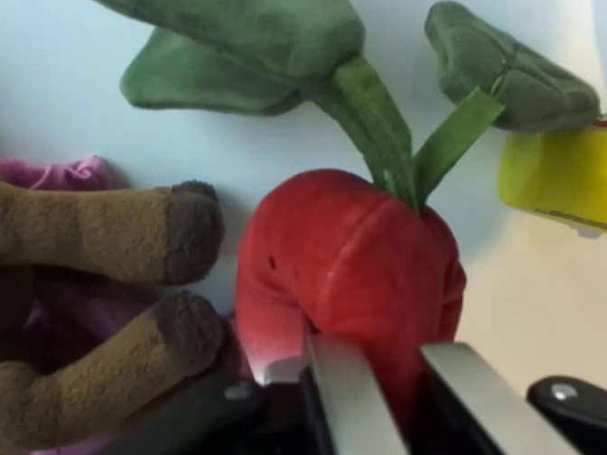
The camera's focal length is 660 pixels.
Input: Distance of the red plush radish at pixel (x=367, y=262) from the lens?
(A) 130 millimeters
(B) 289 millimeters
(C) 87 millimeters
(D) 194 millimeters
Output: A
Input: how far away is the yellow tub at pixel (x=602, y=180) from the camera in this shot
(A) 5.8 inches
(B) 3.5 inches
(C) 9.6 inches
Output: C
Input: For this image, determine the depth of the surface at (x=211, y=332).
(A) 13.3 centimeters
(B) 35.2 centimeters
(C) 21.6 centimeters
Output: C
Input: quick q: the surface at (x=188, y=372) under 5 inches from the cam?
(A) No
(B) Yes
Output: A
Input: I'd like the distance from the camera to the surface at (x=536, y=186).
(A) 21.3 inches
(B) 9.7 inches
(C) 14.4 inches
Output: B
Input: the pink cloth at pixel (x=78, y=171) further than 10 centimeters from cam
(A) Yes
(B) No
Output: A
